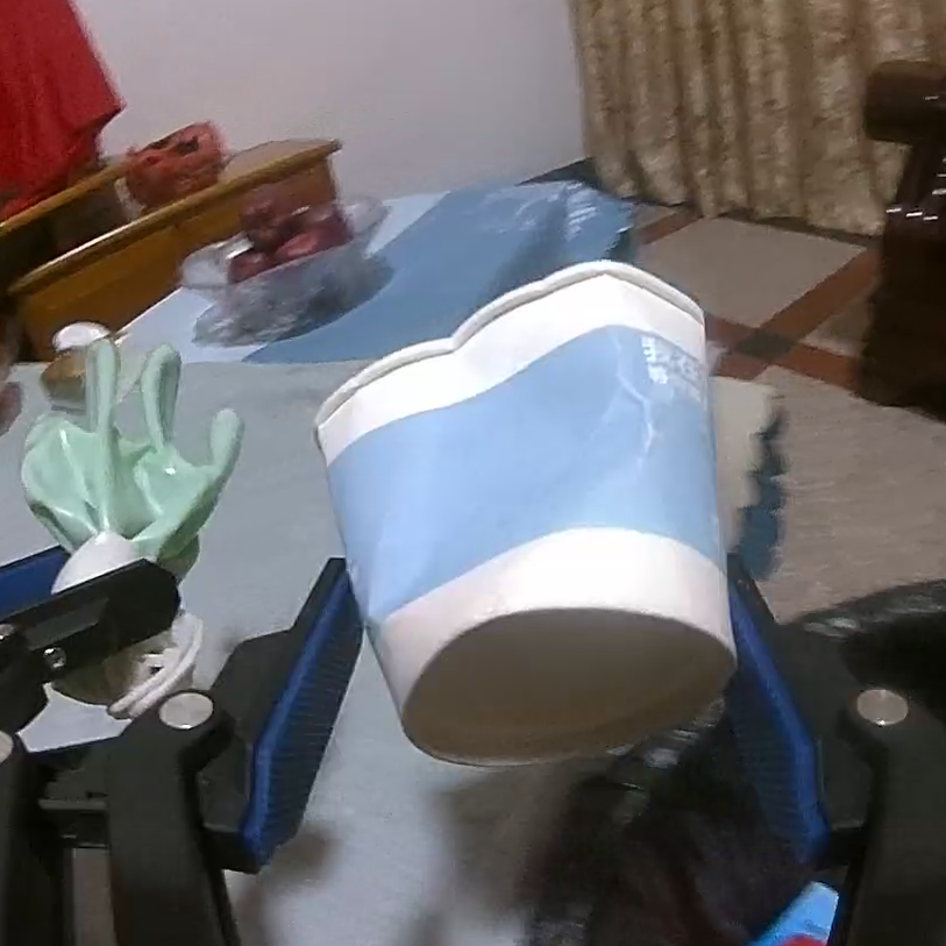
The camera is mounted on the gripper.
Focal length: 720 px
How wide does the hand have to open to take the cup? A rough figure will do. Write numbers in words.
Six centimetres
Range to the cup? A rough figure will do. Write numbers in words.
Ten centimetres
